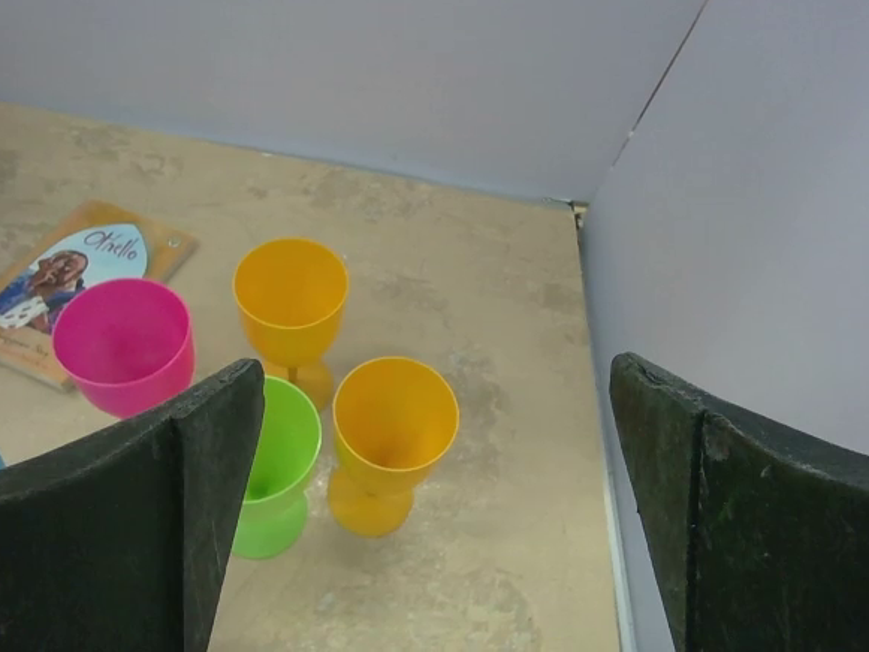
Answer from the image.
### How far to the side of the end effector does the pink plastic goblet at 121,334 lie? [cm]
left 23.2 centimeters

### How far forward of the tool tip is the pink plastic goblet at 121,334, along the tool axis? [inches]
6.6 inches

